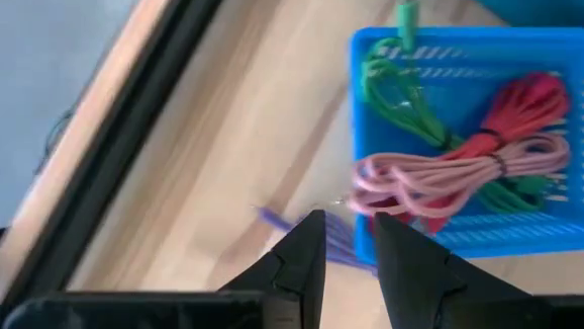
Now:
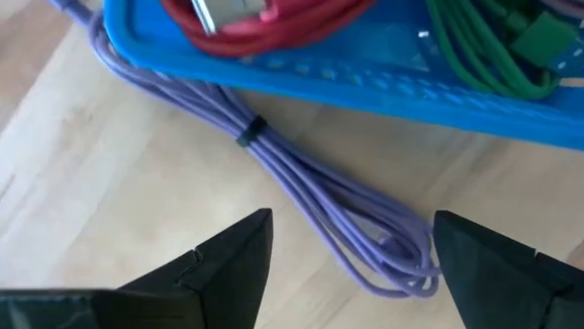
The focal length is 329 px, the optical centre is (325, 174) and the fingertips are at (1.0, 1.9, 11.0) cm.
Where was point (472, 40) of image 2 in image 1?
[495, 192]
